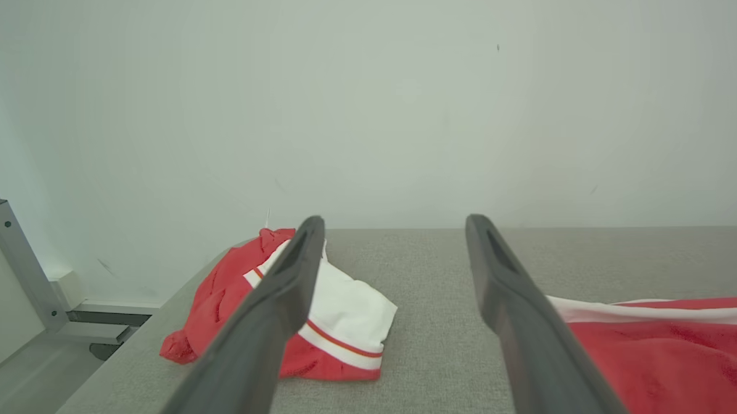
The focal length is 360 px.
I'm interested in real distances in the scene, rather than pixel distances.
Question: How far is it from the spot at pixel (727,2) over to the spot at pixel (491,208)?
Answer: 18.8 inches

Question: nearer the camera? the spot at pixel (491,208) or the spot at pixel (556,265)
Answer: the spot at pixel (556,265)

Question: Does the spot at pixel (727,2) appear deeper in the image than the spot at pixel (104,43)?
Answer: no

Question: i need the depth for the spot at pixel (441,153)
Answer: 24.8 inches

